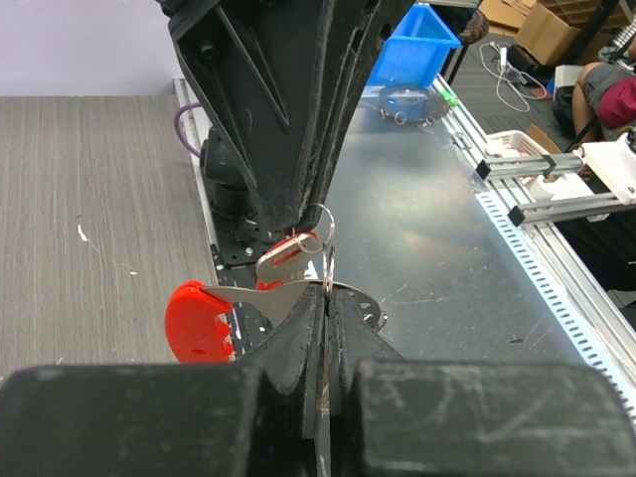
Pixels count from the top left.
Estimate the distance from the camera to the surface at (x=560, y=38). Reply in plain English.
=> The camera's distance to the surface at (x=560, y=38) comes out to 274.9 centimeters.
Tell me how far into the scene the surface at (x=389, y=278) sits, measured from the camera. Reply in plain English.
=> In camera coordinates, the surface at (x=389, y=278) has a depth of 60.2 centimeters.
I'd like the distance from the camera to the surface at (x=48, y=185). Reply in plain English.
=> The estimated depth of the surface at (x=48, y=185) from the camera is 58.2 centimeters.
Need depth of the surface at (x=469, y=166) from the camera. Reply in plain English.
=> From the viewpoint of this photo, the surface at (x=469, y=166) is 80.1 centimeters away.
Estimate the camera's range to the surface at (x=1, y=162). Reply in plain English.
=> From where the picture was taken, the surface at (x=1, y=162) is about 58.9 centimeters away.
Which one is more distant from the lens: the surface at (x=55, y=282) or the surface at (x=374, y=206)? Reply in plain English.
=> Given the surface at (x=55, y=282) and the surface at (x=374, y=206), the farther one from the lens is the surface at (x=374, y=206).
